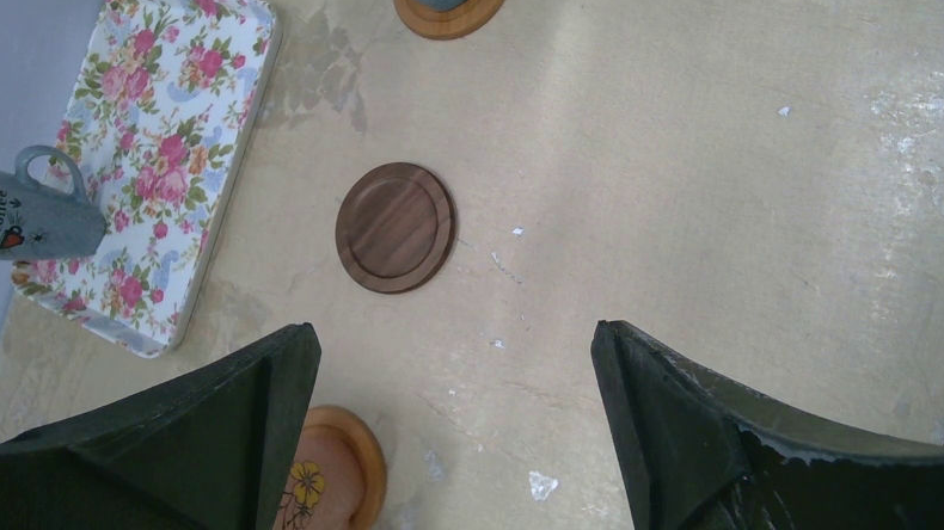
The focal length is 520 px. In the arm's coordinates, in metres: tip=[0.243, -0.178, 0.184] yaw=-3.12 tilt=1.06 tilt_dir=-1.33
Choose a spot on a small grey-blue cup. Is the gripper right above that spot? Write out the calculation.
Small grey-blue cup: pixel (35, 222)
Going straight down, the gripper lands at: (574, 341)
Offset right in the image ~ -0.392 m
Offset up in the image ~ 0.087 m
Image right, in the arm's axes = (cos(yaw), sin(yaw)) = (cos(-3.12), sin(-3.12)) = (-1.000, -0.022)
Image up, in the arm's axes = (-sin(yaw), cos(yaw)) = (0.022, -1.000)
Move = offset right * image right + offset up * image up = -0.392 * (-1.000, -0.022) + 0.087 * (0.022, -1.000) = (0.394, -0.078) m
Target = tip + move = (0.243, -0.178) + (0.394, -0.078) = (0.637, -0.256) m
Distance to move = sqrt(0.394**2 + (-0.078)**2) = 0.402 m
Lined up (within 0.02 m)? 0.402 >= 0.02, so no
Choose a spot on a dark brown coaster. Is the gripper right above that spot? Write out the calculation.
Dark brown coaster: pixel (397, 214)
Going straight down, the gripper lands at: (574, 341)
Offset right in the image ~ -0.116 m
Offset up in the image ~ 0.086 m
Image right, in the arm's axes = (cos(yaw), sin(yaw)) = (cos(-3.12), sin(-3.12)) = (-1.000, -0.022)
Image up, in the arm's axes = (-sin(yaw), cos(yaw)) = (0.022, -1.000)
Move = offset right * image right + offset up * image up = -0.116 * (-1.000, -0.022) + 0.086 * (0.022, -1.000) = (0.118, -0.083) m
Target = tip + move = (0.243, -0.178) + (0.118, -0.083) = (0.361, -0.261) m
Distance to move = sqrt(0.118**2 + (-0.083)**2) = 0.144 m
Lined up (within 0.02 m)? 0.144 >= 0.02, so no
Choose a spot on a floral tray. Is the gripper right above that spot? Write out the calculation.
Floral tray: pixel (154, 130)
Going straight down, the gripper lands at: (574, 341)
Offset right in the image ~ -0.356 m
Offset up in the image ~ 0.180 m
Image right, in the arm's axes = (cos(yaw), sin(yaw)) = (cos(-3.12), sin(-3.12)) = (-1.000, -0.022)
Image up, in the arm's axes = (-sin(yaw), cos(yaw)) = (0.022, -1.000)
Move = offset right * image right + offset up * image up = -0.356 * (-1.000, -0.022) + 0.180 * (0.022, -1.000) = (0.360, -0.172) m
Target = tip + move = (0.243, -0.178) + (0.360, -0.172) = (0.603, -0.350) m
Distance to move = sqrt(0.360**2 + (-0.172)**2) = 0.399 m
Lined up (within 0.02 m)? 0.399 >= 0.02, so no
